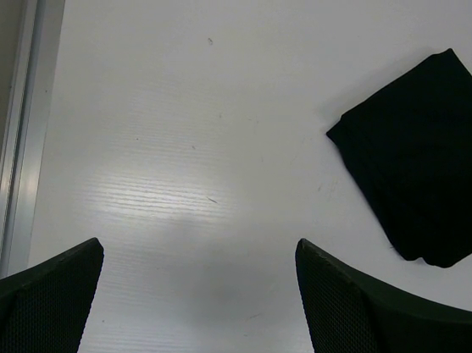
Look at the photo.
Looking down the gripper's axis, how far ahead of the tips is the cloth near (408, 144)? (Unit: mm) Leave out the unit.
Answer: 198
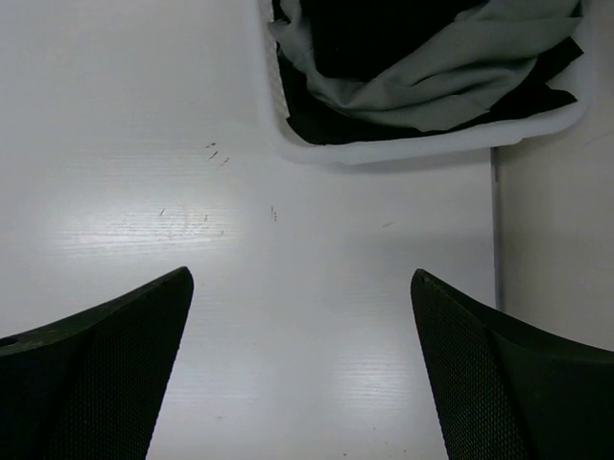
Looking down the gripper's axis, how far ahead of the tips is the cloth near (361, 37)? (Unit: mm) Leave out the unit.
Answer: 218
